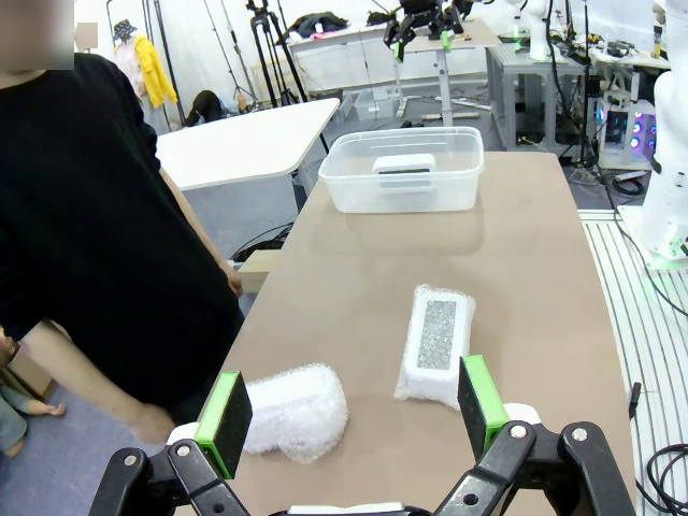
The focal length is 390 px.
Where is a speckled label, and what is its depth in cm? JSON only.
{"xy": [438, 342], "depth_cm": 48.0}
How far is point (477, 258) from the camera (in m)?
0.65
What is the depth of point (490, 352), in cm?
51.1
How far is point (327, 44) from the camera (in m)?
3.17
